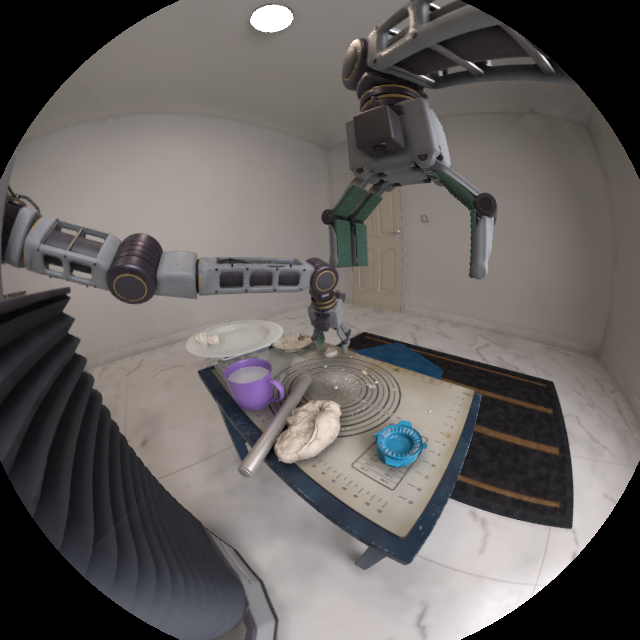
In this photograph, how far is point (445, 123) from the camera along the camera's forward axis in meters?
1.375

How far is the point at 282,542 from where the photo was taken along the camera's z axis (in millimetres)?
352

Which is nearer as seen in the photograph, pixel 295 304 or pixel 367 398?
pixel 367 398

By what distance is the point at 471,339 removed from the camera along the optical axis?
164.2cm

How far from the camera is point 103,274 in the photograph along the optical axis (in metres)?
0.211

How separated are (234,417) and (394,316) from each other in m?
2.360

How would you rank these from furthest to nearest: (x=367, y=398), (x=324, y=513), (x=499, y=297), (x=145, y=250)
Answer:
(x=499, y=297) > (x=367, y=398) > (x=145, y=250) > (x=324, y=513)

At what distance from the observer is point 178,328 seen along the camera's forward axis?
1.835 metres

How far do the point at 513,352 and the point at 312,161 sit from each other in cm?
346.6

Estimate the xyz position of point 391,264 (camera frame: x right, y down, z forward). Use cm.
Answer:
(92.0, -71.4, 254.1)

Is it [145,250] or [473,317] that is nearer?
[145,250]

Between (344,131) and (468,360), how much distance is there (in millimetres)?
3141

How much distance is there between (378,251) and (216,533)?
2967 millimetres

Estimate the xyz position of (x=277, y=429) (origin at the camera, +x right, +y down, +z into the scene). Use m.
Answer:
(-0.072, 0.185, 0.318)

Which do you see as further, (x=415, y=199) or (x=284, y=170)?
(x=284, y=170)

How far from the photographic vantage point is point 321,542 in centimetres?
35.7

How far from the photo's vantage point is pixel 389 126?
9.4 cm

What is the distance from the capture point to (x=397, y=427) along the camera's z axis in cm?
30.0

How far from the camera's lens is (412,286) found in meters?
2.400

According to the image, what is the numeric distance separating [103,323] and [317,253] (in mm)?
2858

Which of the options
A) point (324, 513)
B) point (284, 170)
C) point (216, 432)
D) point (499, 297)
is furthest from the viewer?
point (284, 170)

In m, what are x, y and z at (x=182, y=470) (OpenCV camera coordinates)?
(-0.541, 0.592, 0.551)

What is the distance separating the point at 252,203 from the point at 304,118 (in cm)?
134.1
